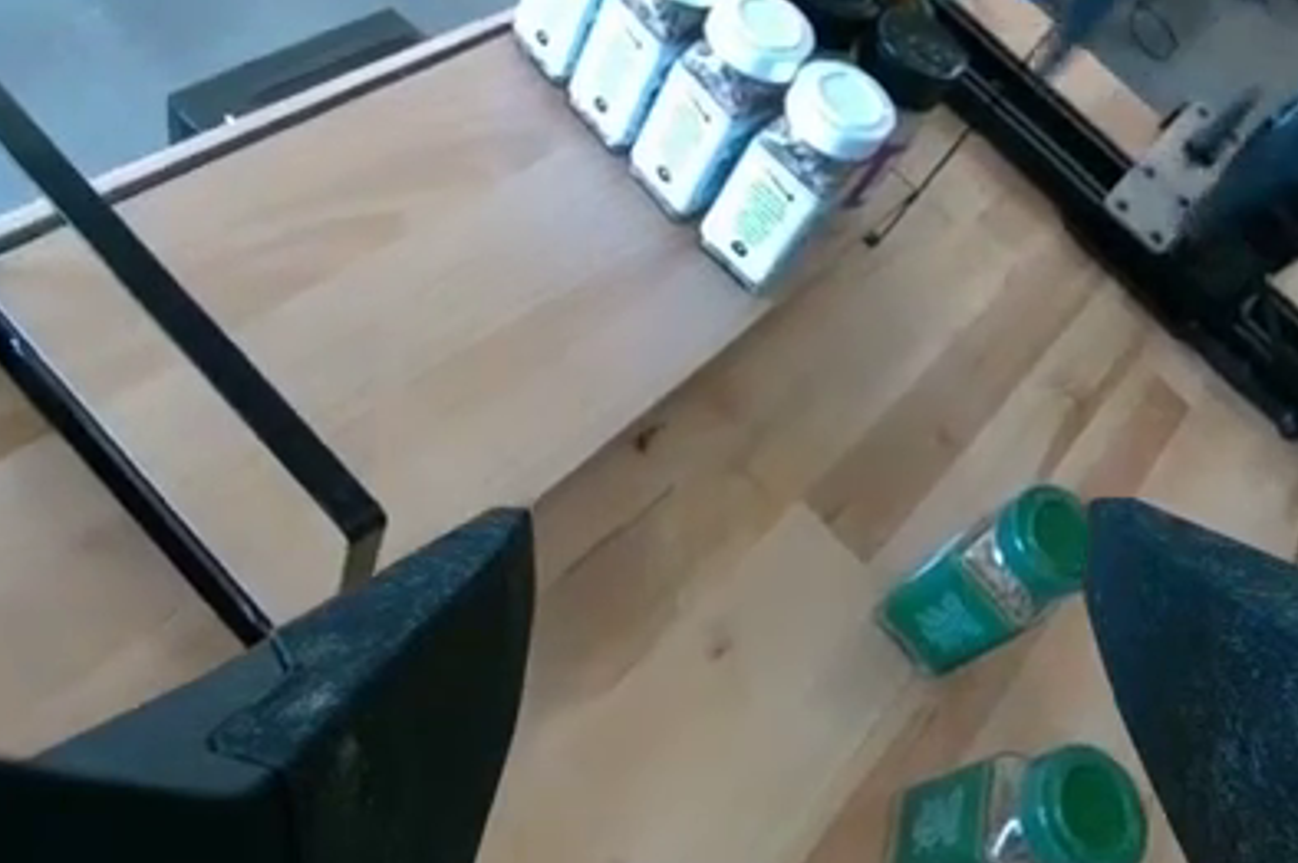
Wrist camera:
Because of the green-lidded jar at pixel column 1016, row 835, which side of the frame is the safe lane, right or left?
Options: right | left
left
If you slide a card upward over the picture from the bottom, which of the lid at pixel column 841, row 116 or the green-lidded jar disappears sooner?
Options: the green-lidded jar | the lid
the green-lidded jar
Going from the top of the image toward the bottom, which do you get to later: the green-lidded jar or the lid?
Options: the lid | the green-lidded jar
the green-lidded jar
